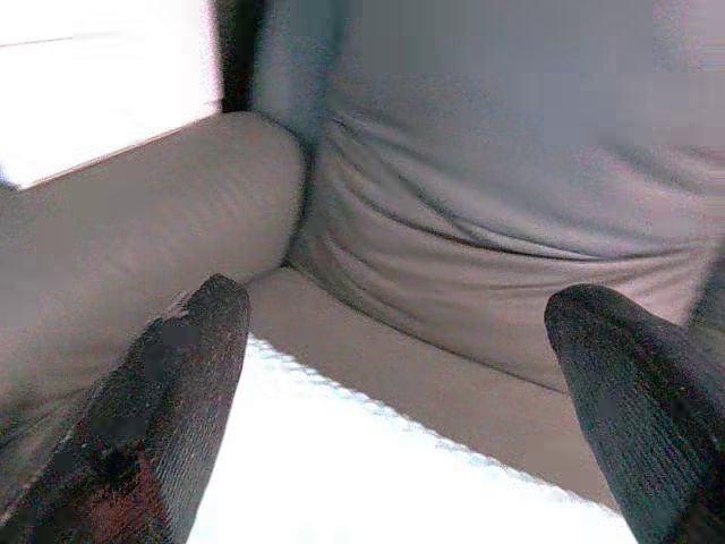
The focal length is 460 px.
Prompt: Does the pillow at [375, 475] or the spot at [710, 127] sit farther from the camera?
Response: the spot at [710, 127]

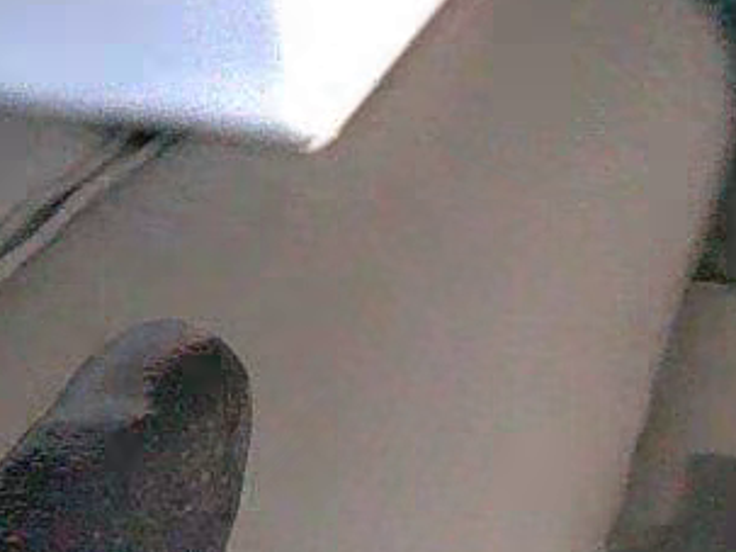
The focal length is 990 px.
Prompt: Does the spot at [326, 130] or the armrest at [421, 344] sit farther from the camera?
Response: the spot at [326, 130]

